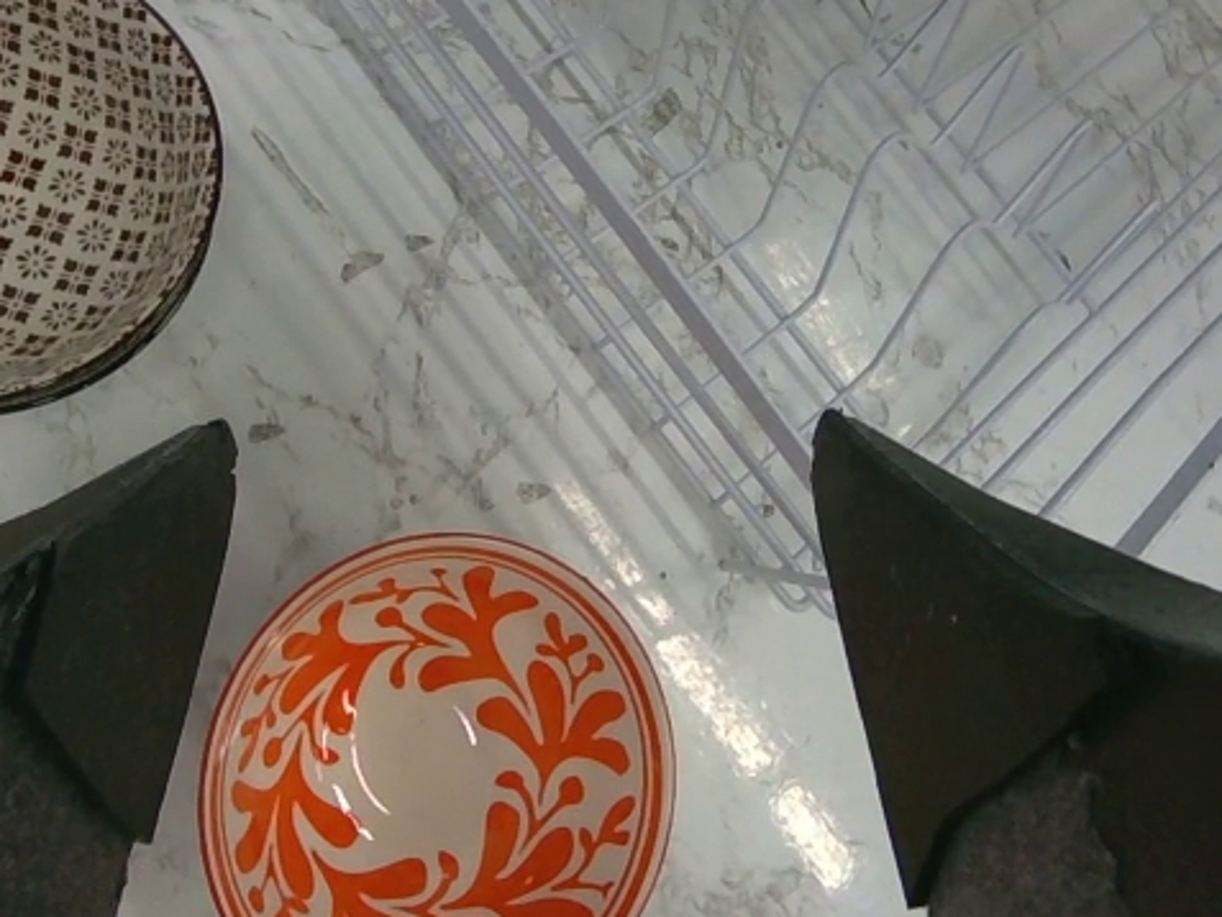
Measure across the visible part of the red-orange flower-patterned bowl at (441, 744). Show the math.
Real span ≈ 11.1 cm
Opposite edges: (211, 732), (669, 732)
Span in the image = 669 − 211 = 458 px
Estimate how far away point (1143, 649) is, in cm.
6.8
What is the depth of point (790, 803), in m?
0.316
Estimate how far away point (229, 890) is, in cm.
22.1
